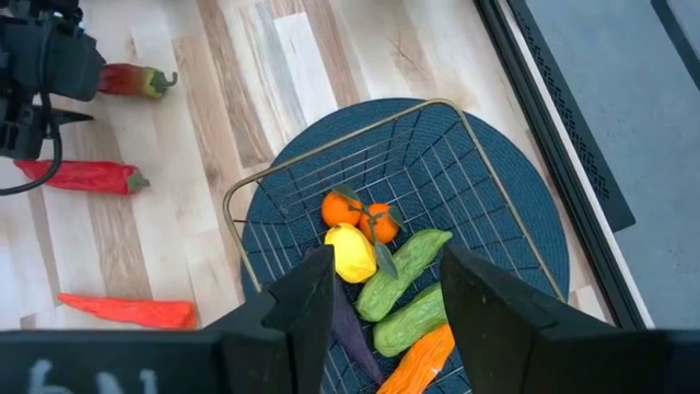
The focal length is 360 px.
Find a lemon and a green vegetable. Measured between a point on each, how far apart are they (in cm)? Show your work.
Lemon: pixel (356, 257), depth ≈ 35.8 cm
Green vegetable: pixel (383, 290), depth ≈ 36.3 cm
Difference across the image ≈ 4.4 cm
Depth difference = 36.3 − 35.8 = 0.5 cm
Straight-line distance = √(difference across the image² + depth difference²) = √(4.4² + 0.5²) = 4.4 cm
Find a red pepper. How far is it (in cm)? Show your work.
Pixel: (127, 80)
Opposite edges: (136, 95), (139, 67)
Apparent size = √((139 − 136)² + (95 − 67)²) = 28 px
Real size ≈ 3.2 cm
Distance = focal length × real size ÷ apparent size = 360 × 3.2 ÷ 28 = 41.1 cm
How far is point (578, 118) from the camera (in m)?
0.760
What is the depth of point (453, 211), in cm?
42.2
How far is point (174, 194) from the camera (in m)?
0.409
